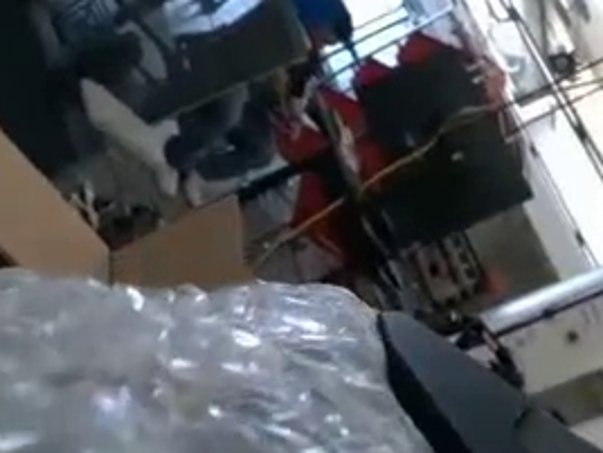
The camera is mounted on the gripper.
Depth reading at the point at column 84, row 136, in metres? Approximately 1.56 metres.
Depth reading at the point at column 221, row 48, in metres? Approximately 1.81 metres.
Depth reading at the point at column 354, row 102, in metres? Approximately 2.53 metres.
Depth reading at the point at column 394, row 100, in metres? Approximately 2.52 metres.
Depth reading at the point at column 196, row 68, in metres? Approximately 1.79 metres.
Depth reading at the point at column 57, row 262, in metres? Approximately 0.49 metres.
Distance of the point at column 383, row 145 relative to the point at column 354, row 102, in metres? My estimate is 0.18 metres.
